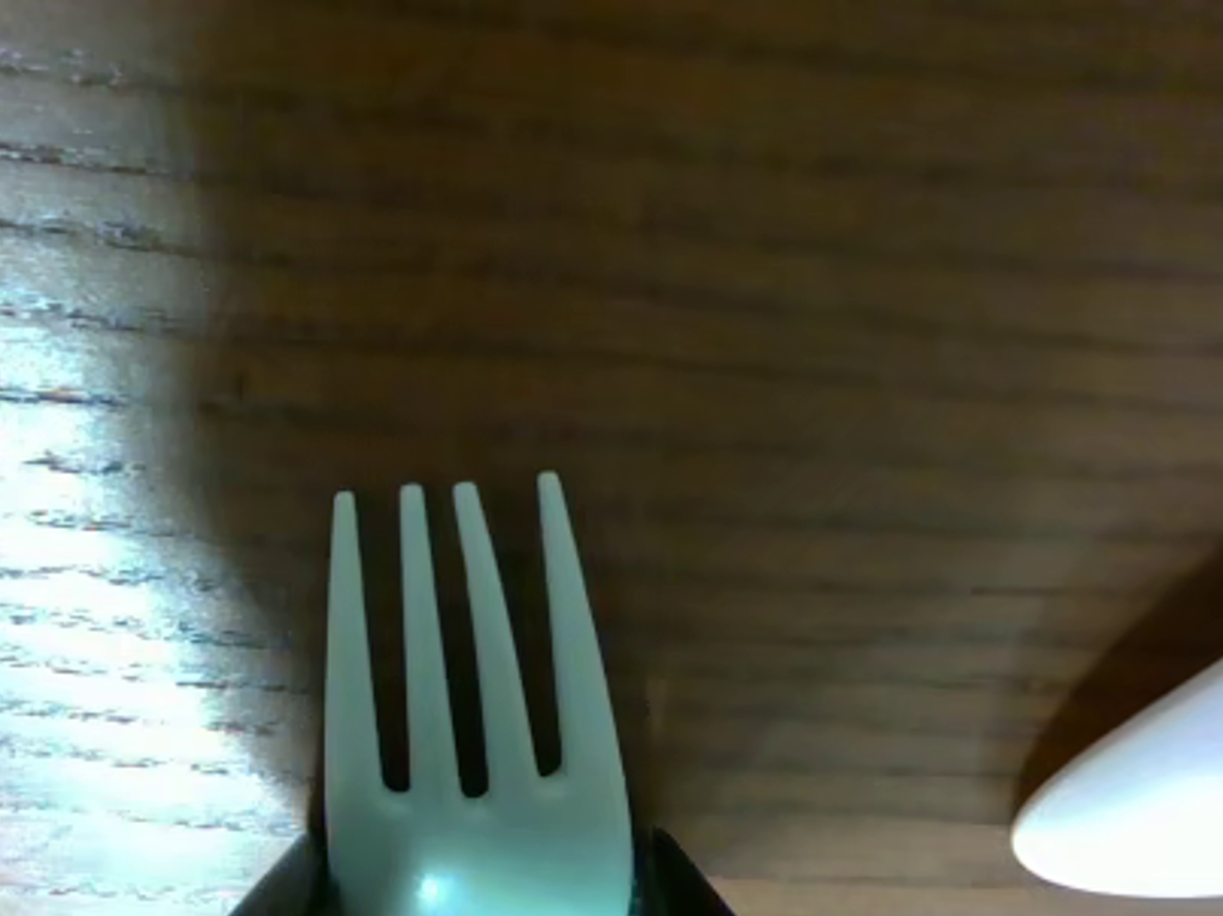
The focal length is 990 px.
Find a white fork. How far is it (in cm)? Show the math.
Location: (481, 878)
Endpoints: (327, 802), (620, 776)
Apparent size = √((620 − 327)² + (802 − 776)²) = 294 px
Physical size ≈ 2.5 cm
Depth = focal length × physical size / apparent size = 990 × 2.5 / 294 = 8.4 cm
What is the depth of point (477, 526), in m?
0.076
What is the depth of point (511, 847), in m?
0.082
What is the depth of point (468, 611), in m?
0.079
